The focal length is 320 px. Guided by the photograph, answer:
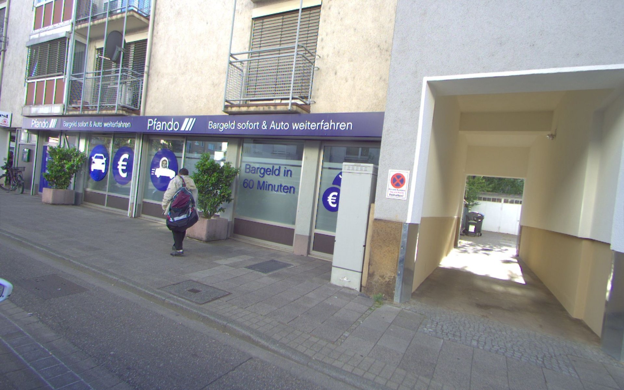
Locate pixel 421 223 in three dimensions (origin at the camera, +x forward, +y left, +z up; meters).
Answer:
(4.81, -1.62, -0.29)

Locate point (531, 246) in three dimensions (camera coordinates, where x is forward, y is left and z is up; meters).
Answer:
(10.12, -6.87, -1.29)

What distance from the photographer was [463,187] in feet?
45.0

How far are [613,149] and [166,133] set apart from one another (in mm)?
8984

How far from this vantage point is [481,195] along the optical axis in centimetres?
2677

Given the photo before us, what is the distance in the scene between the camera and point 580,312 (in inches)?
193

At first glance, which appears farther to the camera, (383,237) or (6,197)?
(6,197)

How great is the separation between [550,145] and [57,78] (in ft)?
50.7

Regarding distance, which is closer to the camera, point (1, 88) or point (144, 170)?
point (144, 170)

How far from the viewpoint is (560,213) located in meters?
6.38

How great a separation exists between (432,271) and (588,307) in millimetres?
2758

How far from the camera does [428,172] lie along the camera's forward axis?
195 inches

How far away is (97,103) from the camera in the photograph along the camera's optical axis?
10.8 meters

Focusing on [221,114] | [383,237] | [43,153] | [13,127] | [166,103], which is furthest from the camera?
[13,127]

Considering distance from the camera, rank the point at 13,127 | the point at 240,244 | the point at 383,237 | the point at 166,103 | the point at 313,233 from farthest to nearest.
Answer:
1. the point at 13,127
2. the point at 166,103
3. the point at 240,244
4. the point at 313,233
5. the point at 383,237

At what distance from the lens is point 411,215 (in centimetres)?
454

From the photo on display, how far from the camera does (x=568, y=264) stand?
567cm

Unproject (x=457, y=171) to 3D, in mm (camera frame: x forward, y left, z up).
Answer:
(10075, -4517, 971)

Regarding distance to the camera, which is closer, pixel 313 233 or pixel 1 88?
pixel 313 233

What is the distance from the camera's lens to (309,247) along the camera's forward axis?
6918mm

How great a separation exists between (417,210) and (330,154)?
311 centimetres

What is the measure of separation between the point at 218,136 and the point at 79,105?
596cm

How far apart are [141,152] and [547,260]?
11152 mm
